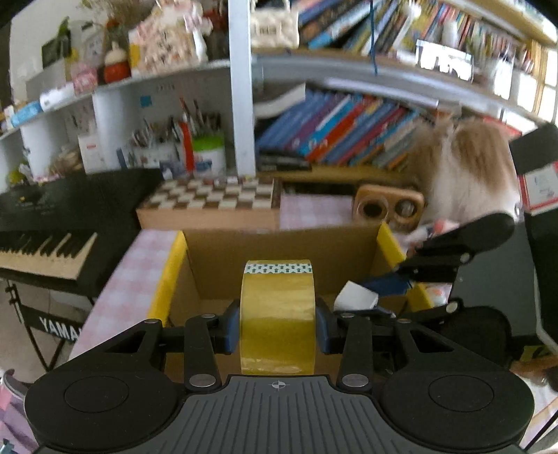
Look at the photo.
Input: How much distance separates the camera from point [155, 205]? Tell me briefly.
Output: The distance from the camera to point [155, 205] is 46.4 cm.
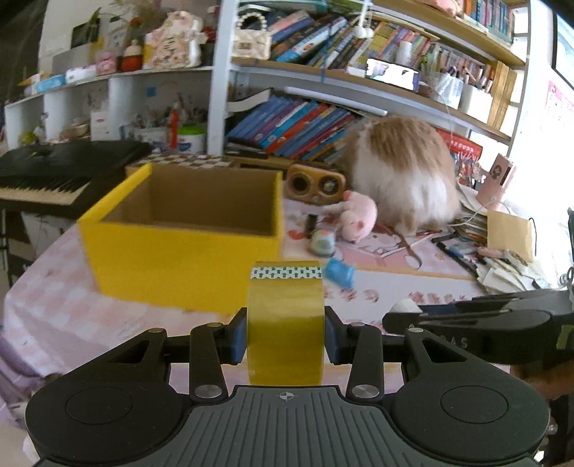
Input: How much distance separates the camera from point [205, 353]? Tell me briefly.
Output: The distance from the camera to point [205, 353] is 7.7 cm.
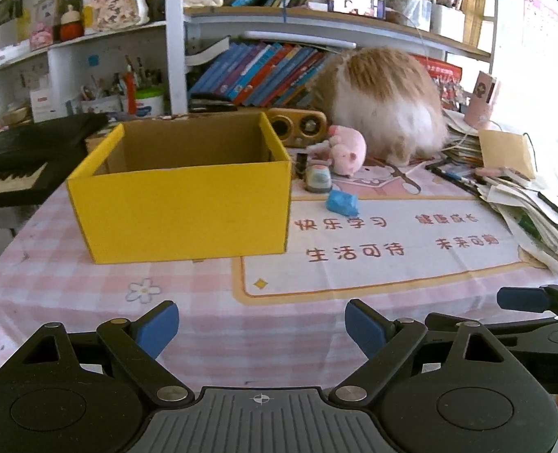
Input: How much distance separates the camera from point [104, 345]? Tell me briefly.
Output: The distance from the camera to point [104, 345] is 7.5 cm.
